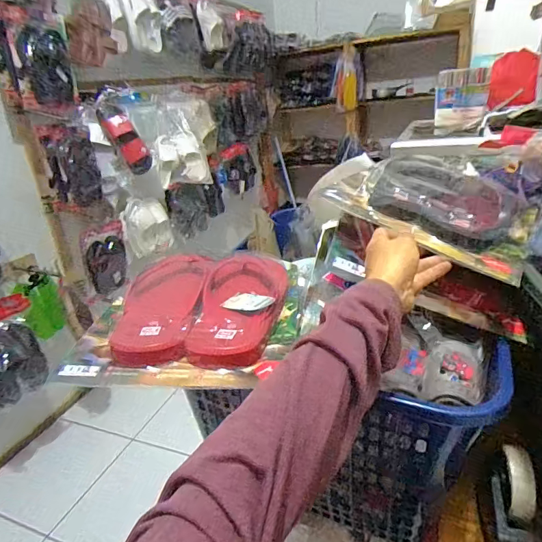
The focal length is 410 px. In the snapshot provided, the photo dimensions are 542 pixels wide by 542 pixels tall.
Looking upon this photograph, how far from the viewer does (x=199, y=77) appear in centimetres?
239.9

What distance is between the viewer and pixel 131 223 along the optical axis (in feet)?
5.96

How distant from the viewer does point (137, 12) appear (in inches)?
70.91

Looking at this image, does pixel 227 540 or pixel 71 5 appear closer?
pixel 227 540

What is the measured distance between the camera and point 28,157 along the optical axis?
4.864 feet

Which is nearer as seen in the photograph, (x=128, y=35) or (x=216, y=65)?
(x=128, y=35)

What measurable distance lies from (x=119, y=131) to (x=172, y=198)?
0.46 meters

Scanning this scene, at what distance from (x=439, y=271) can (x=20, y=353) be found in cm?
140.5

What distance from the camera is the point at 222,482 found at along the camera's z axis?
0.25m

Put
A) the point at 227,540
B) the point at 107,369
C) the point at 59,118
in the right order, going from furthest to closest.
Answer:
the point at 59,118, the point at 107,369, the point at 227,540

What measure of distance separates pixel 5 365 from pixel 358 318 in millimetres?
1413

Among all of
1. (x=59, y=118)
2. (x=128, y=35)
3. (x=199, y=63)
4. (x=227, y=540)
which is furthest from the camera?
(x=199, y=63)

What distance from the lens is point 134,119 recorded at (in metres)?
1.72

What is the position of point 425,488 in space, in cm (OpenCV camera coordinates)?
(17.6, 24.8, 46.8)

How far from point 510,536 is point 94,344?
0.51 metres

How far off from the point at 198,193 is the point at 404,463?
2.02 meters

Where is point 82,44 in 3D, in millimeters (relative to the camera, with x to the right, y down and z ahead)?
(-713, -858, 1551)

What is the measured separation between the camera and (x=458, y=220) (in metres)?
0.48

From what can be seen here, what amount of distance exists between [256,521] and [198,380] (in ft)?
0.56

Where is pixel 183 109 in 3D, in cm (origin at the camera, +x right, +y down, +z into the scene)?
(-43.4, -79.5, 202.5)

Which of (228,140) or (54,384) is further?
(228,140)

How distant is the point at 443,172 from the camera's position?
0.59 metres

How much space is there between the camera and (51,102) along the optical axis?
54.91 inches
